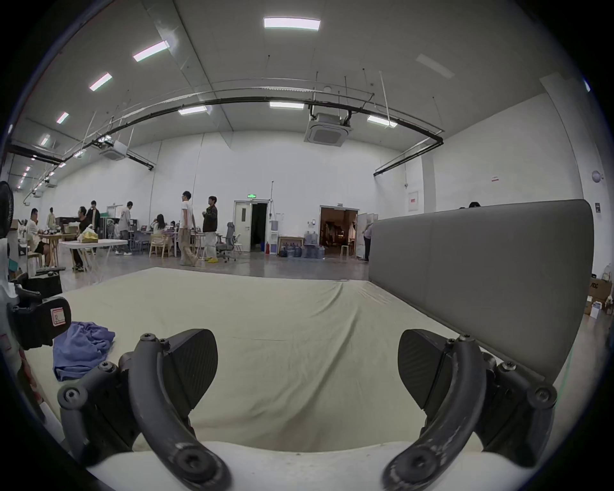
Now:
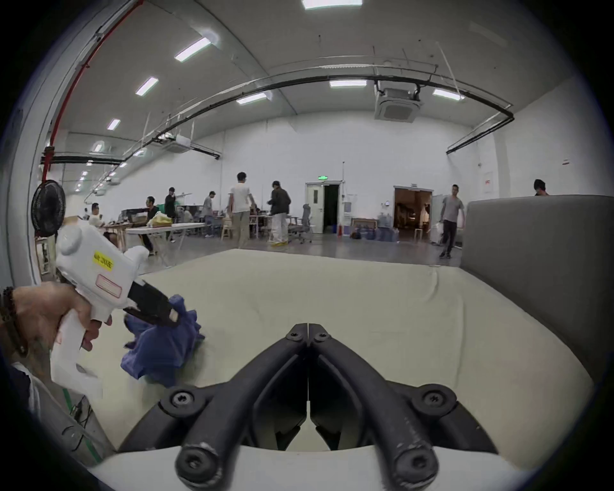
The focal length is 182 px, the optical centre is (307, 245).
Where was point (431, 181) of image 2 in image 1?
[357, 201]
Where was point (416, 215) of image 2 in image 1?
[344, 233]
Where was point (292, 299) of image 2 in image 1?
[194, 312]
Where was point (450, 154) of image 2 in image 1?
[377, 176]
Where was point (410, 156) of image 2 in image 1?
[338, 177]
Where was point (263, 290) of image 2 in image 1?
[172, 305]
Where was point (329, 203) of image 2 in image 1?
[258, 221]
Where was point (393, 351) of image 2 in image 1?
[269, 354]
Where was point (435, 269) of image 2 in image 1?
[341, 283]
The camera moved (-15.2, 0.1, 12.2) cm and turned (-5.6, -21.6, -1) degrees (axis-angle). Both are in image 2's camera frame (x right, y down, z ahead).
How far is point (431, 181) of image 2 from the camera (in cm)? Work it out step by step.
In image 1: (357, 201)
Lens distortion: too large to triangulate
Depth ≈ 570.8 cm
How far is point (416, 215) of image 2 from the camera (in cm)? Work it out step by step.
In image 1: (344, 233)
Lens distortion: too large to triangulate
Depth ≈ 664.2 cm
